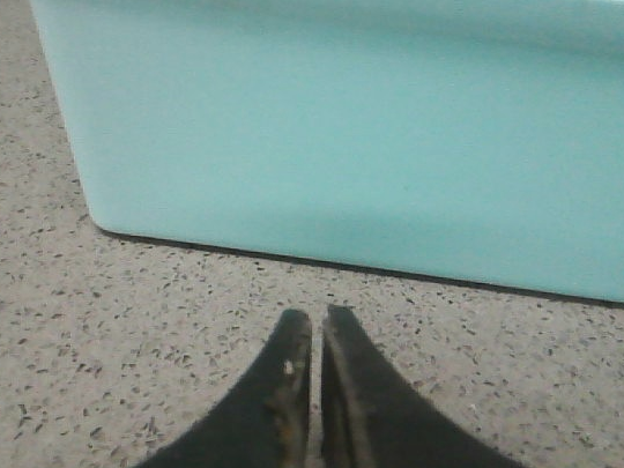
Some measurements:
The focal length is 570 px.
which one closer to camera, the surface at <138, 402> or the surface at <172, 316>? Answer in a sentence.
The surface at <138, 402> is closest.
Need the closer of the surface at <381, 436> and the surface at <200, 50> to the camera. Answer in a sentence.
I'd say the surface at <381, 436>.
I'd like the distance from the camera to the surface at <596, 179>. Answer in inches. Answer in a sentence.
It's roughly 6.5 in from the lens.
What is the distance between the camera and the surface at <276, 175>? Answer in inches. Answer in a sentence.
That's 6.9 in.
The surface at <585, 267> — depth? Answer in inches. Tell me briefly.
Depth: 7.5 in.
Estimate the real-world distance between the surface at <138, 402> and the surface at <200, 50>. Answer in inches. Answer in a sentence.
My estimate is 3.7 in.
